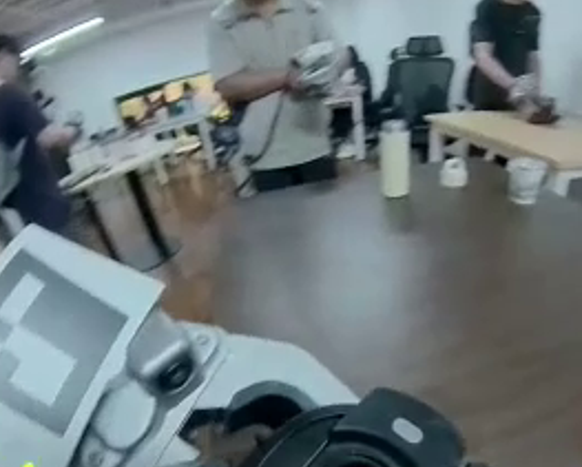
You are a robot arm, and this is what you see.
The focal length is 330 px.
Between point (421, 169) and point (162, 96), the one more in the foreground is point (421, 169).
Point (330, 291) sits 0.49 m from the camera.
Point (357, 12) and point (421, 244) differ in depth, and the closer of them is point (421, 244).
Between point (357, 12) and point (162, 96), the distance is 2.80 m.
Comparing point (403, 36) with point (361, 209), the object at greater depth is point (403, 36).
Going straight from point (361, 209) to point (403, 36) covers 3.43 m.
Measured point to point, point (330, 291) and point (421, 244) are 0.20 m apart.
